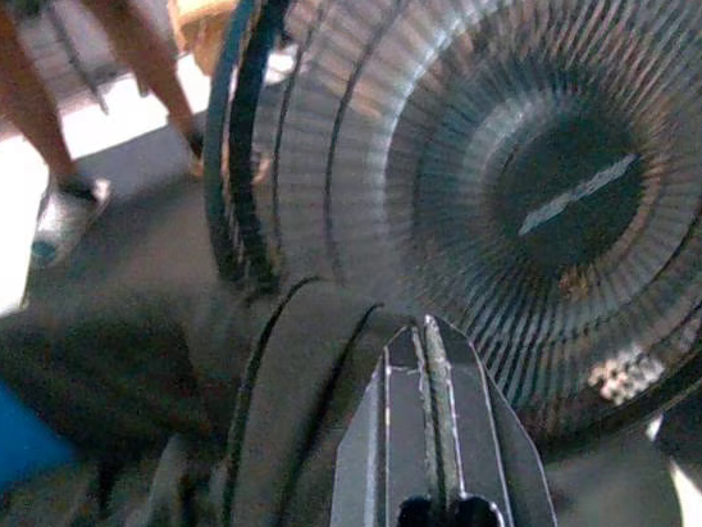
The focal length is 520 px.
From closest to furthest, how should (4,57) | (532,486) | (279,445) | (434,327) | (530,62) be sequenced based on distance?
(532,486), (434,327), (279,445), (530,62), (4,57)

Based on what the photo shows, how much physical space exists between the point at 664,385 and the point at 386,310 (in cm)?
28.4

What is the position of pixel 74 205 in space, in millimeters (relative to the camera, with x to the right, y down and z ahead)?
(-679, -141, 1293)

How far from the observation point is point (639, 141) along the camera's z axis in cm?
28.1

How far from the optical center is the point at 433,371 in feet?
0.283

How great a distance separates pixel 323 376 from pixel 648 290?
27.1 centimetres

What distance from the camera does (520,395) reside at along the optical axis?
33.3 centimetres

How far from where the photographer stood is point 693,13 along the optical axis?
255 mm

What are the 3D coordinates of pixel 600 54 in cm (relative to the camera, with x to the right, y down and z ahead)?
(12.4, -10.4, 26.1)

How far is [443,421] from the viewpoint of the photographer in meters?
0.076

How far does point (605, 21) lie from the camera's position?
0.254 m

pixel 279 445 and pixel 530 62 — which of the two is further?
pixel 530 62

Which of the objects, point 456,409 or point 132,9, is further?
point 132,9

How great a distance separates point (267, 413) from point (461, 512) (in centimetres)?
7.6

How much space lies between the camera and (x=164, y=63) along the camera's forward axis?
3.972 ft

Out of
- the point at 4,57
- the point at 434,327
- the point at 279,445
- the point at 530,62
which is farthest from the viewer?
the point at 4,57

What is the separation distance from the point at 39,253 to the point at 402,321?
4.370 ft

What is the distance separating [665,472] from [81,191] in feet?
4.364

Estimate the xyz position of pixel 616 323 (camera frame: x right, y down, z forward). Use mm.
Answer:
(168, 38, 329)

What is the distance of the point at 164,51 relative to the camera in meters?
1.208

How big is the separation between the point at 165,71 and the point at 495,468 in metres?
1.323

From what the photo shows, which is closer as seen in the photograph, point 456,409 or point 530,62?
point 456,409

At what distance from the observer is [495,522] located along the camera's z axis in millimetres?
62
